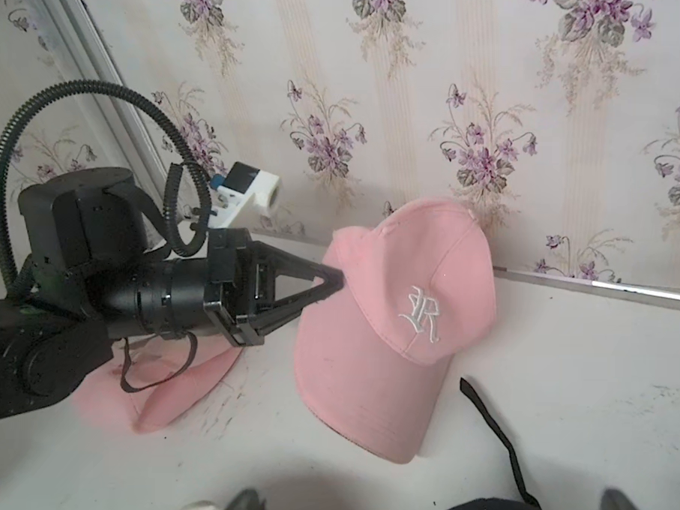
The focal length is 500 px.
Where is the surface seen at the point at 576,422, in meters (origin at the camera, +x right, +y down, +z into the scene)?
(0.220, 0.144, 0.442)

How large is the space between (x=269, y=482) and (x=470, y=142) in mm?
388

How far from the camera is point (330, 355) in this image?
44.9 centimetres

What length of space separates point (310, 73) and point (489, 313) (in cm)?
34.1

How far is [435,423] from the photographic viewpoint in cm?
48.3

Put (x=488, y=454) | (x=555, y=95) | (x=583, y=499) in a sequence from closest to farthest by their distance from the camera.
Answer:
1. (x=583, y=499)
2. (x=488, y=454)
3. (x=555, y=95)

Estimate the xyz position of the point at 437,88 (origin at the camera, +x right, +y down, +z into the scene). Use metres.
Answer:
(0.112, -0.174, 0.543)

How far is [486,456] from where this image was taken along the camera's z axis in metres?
0.45

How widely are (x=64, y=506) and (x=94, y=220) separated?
0.31 metres

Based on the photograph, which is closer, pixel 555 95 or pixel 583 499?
pixel 583 499

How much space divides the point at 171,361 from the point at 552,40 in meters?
0.47

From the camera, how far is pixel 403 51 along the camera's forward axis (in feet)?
1.76

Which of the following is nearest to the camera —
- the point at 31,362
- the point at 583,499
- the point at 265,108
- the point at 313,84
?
the point at 31,362

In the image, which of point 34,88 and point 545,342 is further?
point 34,88

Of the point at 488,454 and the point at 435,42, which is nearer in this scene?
the point at 488,454

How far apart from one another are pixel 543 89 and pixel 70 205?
0.42 meters

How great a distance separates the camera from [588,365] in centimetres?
47.9

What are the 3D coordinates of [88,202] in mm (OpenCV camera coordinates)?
(-158, -33, 356)

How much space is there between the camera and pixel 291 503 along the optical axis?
47.0 cm

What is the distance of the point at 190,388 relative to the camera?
0.55 m

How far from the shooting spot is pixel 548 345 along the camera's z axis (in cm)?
50.8

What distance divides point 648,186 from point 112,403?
0.57m

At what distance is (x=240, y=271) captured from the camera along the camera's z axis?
0.40 metres
